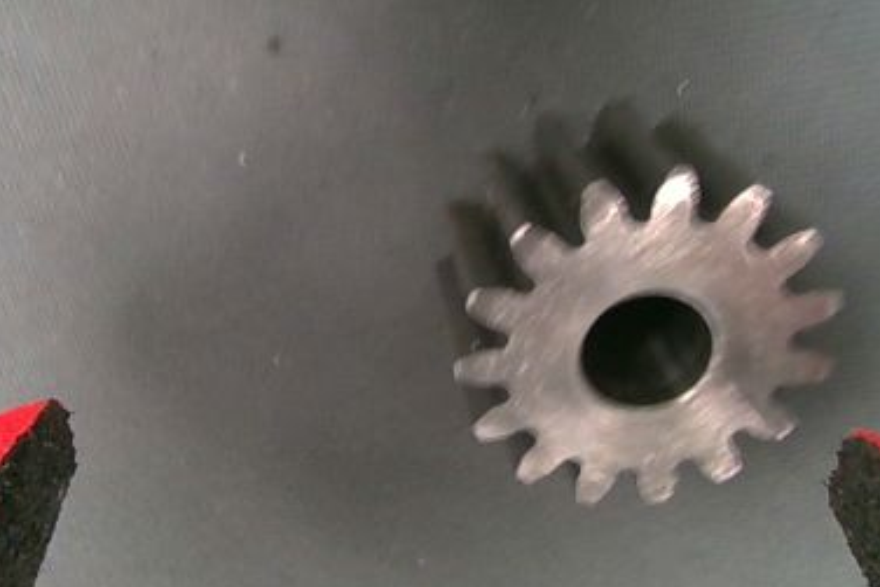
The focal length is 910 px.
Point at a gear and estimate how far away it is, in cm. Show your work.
Pixel: (649, 344)
Opposite edges: (461, 230), (792, 419)
Span in the image = sqrt((792 - 461)^2 + (419 - 230)^2) = 381 px
Physical span ≈ 4.5 cm
Depth = focal length * physical span / span in the image = 910 * 4.5 / 381 = 10.7 cm
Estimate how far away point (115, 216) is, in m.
0.114
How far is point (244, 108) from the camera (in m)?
0.110
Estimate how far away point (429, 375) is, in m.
0.127
